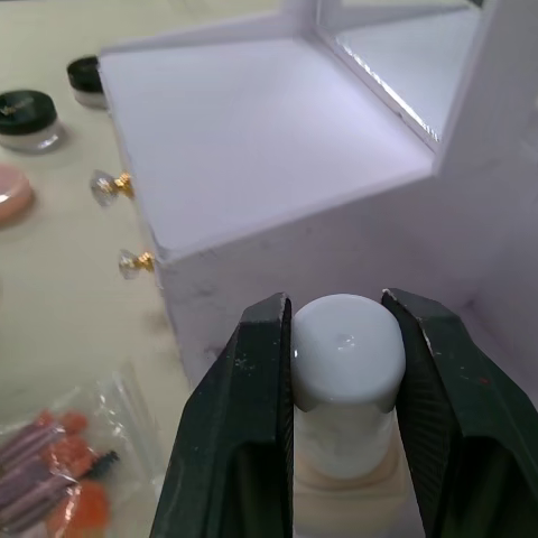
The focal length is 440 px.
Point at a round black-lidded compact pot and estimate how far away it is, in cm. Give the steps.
Pixel: (22, 118)
Endpoints: (12, 91), (34, 152)
Span in the image = √((34 − 12)² + (152 − 91)²) = 65 px
Actual span ≈ 5.6 cm
Depth = focal length × actual span / span in the image = 440 × 5.6 / 65 = 37.9 cm
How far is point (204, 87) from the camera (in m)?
0.221
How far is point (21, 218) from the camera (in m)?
0.312
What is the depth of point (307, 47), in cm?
26.0
